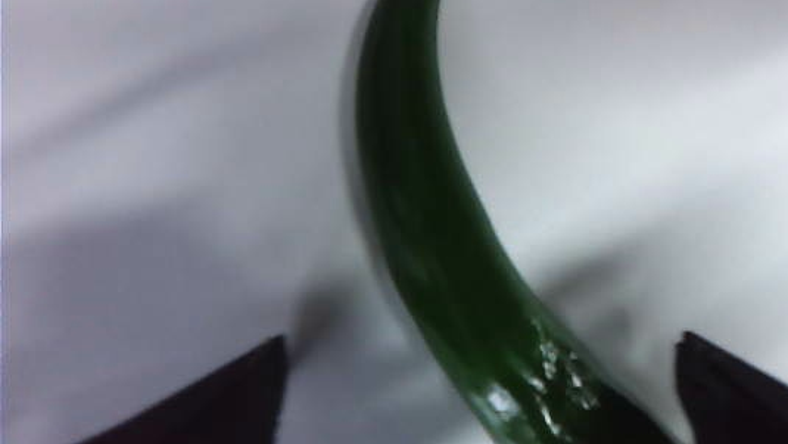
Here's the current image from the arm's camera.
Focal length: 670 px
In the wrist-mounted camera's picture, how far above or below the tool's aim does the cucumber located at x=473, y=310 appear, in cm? Up 1.5 cm
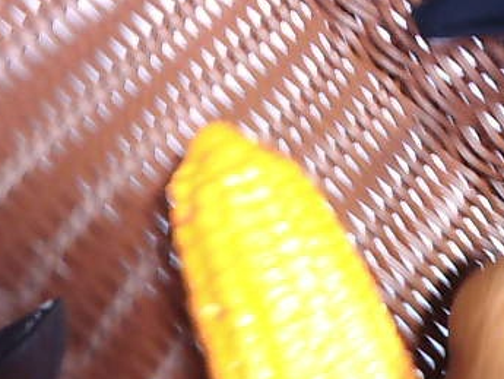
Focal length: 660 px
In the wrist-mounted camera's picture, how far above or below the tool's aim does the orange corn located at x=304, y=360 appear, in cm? Down 1.9 cm
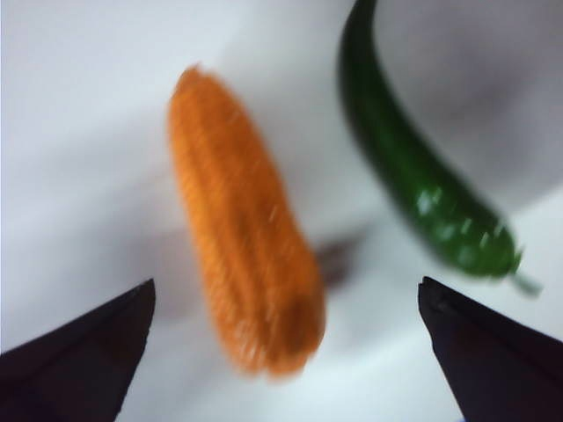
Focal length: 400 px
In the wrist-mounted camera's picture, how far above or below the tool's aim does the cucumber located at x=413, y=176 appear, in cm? Up 2.3 cm
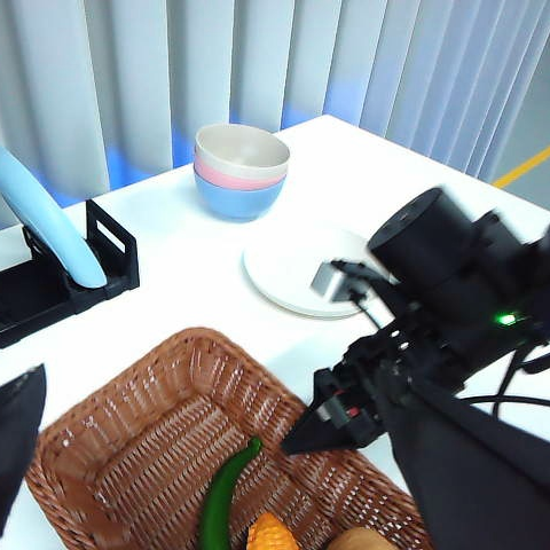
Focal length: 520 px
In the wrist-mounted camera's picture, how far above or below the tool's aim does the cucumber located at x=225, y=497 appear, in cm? Down 26.6 cm
